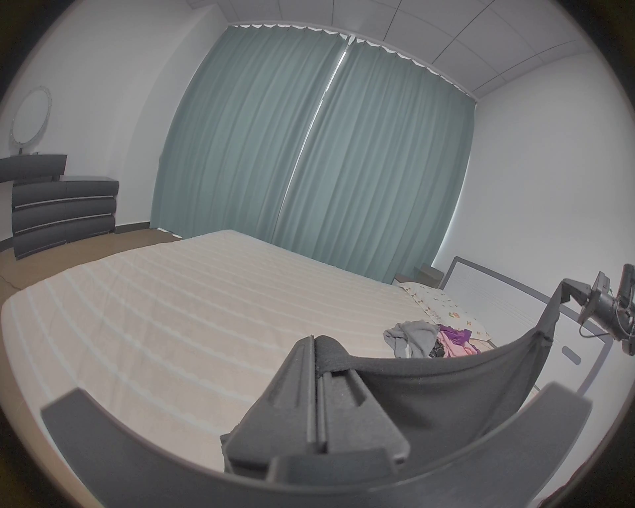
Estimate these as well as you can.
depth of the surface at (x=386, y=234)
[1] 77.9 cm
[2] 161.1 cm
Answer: 2
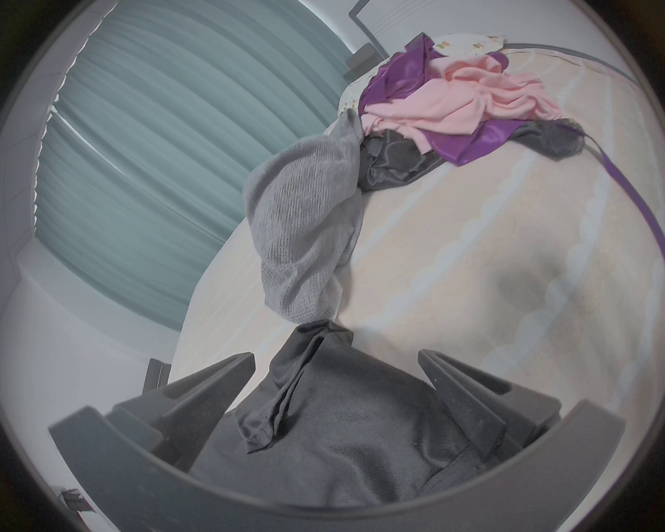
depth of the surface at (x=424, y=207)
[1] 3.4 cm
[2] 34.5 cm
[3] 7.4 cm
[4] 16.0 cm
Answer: 4
